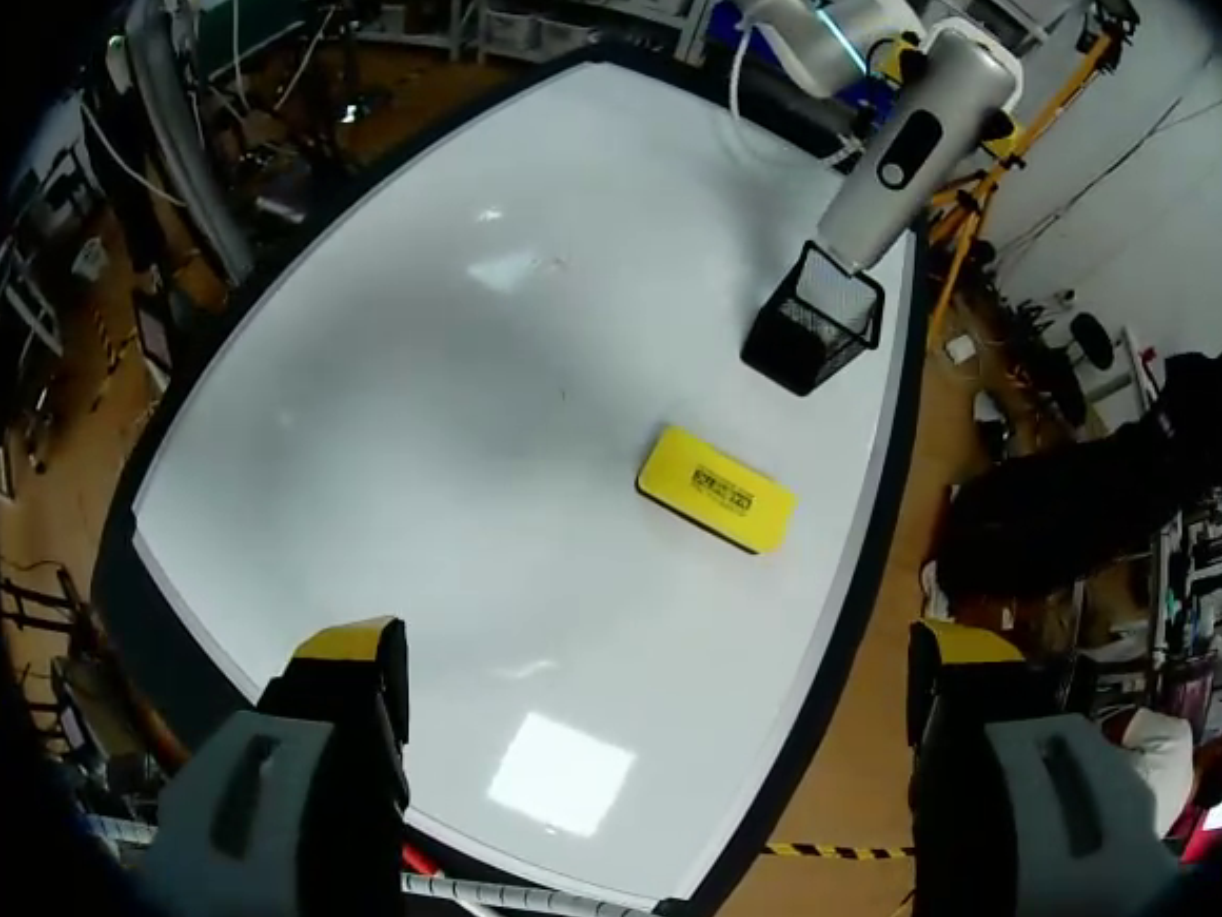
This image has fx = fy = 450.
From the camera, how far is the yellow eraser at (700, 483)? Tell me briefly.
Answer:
About 30.1 cm from the camera.
